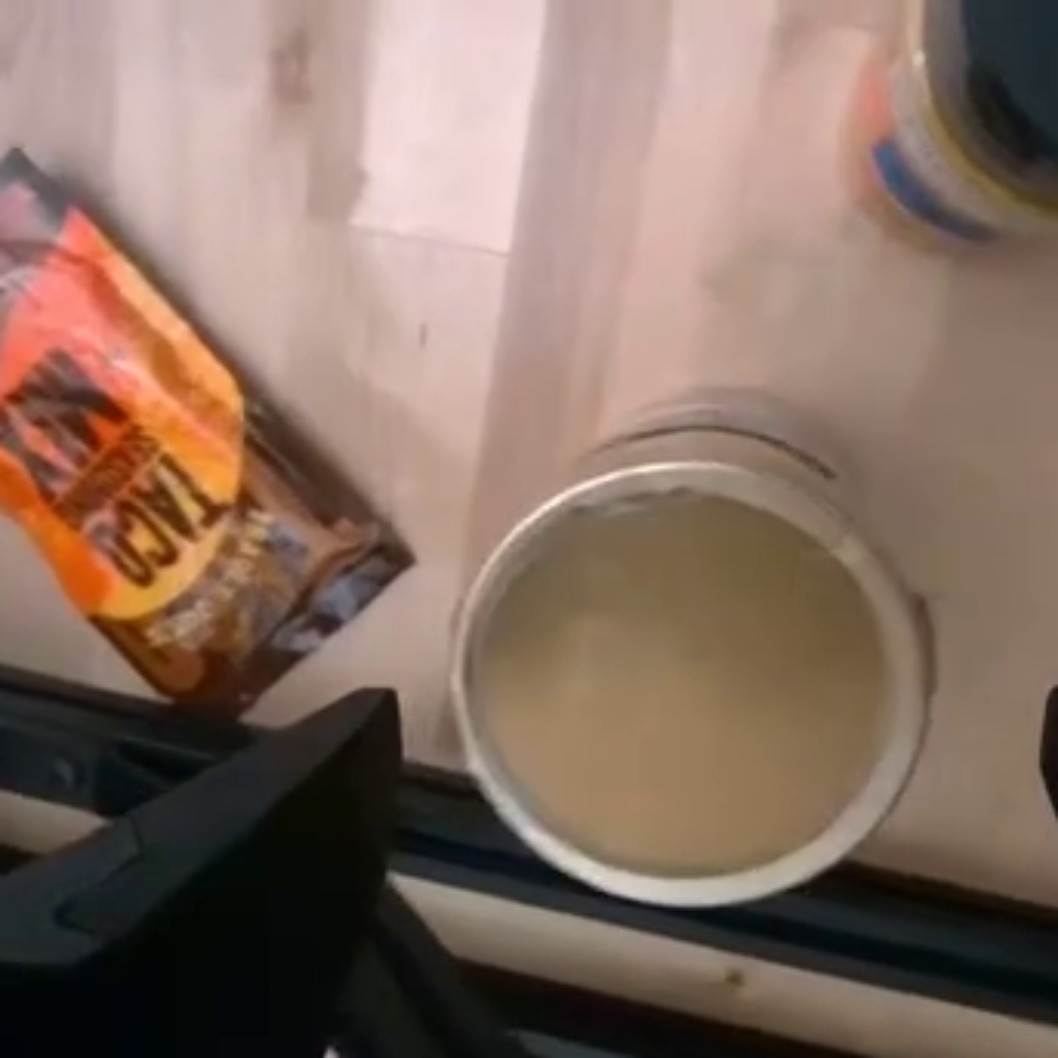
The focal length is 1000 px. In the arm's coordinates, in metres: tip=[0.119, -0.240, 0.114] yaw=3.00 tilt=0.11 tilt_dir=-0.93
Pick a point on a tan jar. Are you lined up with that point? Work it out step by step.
Tan jar: at (689, 680)
Spot straight below the gripper: (713, 694)
Offset right in the picture ≈ -0.002 m
Offset up in the picture ≈ 0.002 m
Picture right, in the arm's axes = (cos(yaw), sin(yaw)) = (cos(3.00), sin(3.00)) = (-0.990, 0.141)
Picture up, in the arm's axes = (-sin(yaw), cos(yaw)) = (-0.141, -0.990)
Move = offset right * picture right + offset up * picture up = -0.002 * (-0.990, 0.141) + 0.002 * (-0.141, -0.990) = (0.002, -0.002) m
New position = tip + move = (0.119, -0.240) + (0.002, -0.002) = (0.121, -0.242) m
Length of the move = sqrt(0.002^2 + (-0.002)^2) = 0.003 m
Lined up (within 0.02 m)? 0.003 < 0.02, so yes
